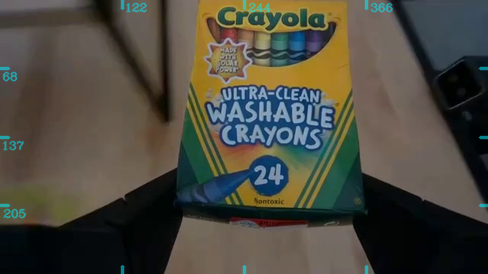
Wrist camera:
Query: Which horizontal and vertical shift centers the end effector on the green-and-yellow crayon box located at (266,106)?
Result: Just 0.2 centimetres to the left and 3.4 centimetres up.
